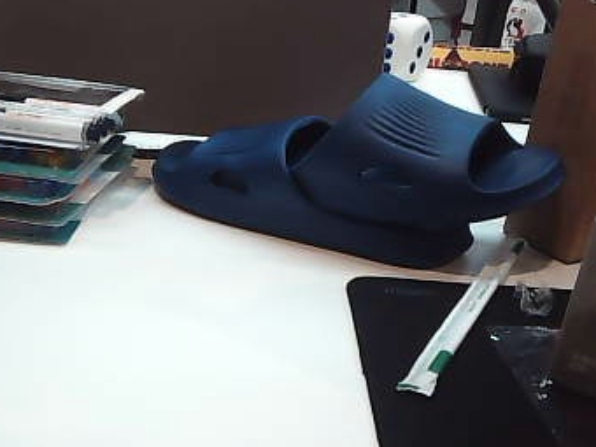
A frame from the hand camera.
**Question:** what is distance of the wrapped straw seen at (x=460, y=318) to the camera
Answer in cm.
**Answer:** Roughly 49.1 cm.

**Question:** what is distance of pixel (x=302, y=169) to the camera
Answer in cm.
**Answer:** Roughly 59.0 cm.

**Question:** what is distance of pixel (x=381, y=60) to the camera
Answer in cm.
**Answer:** Roughly 75.4 cm.

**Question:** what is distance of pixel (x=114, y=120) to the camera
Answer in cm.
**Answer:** Roughly 61.6 cm.

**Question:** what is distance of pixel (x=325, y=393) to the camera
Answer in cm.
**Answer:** Roughly 42.0 cm.

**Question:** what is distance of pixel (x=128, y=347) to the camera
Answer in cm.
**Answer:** Roughly 44.5 cm.

